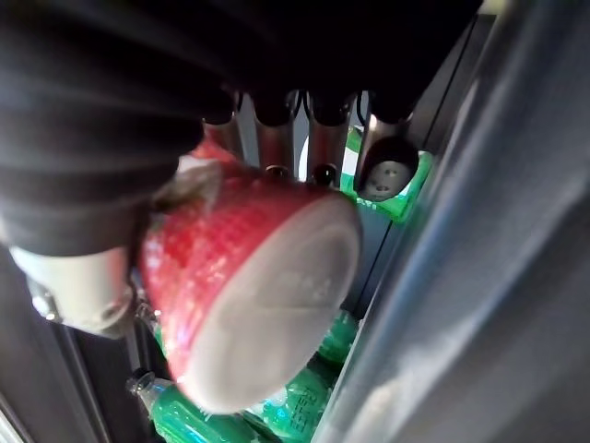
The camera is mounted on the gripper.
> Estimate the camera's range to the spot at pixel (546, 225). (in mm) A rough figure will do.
71
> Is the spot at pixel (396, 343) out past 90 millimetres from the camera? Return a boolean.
True
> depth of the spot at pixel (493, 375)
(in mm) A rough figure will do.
90
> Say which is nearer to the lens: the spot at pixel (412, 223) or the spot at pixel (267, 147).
spot at pixel (412, 223)
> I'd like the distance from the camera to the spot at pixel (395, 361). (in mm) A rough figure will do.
116
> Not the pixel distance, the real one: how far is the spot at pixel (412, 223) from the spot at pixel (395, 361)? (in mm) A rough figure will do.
59
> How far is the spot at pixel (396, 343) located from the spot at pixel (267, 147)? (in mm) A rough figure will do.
97
